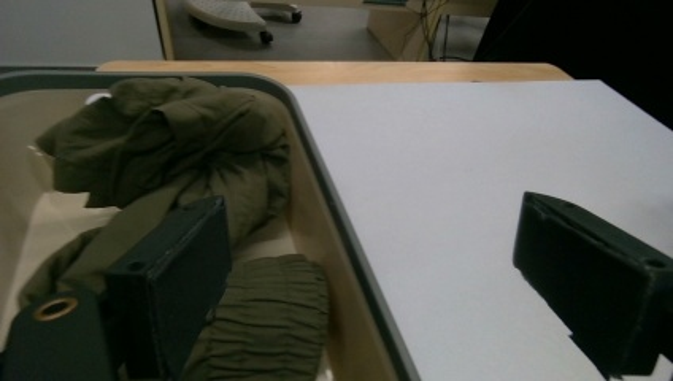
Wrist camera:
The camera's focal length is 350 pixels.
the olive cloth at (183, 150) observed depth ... 21.1 cm
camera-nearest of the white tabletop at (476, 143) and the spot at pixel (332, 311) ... the spot at pixel (332, 311)
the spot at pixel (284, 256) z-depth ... 19.9 cm
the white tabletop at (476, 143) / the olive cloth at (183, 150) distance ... 34.2 cm
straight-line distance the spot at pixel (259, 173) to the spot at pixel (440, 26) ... 187.0 cm
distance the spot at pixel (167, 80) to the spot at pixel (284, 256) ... 12.7 cm
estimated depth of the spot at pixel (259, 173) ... 25.1 cm
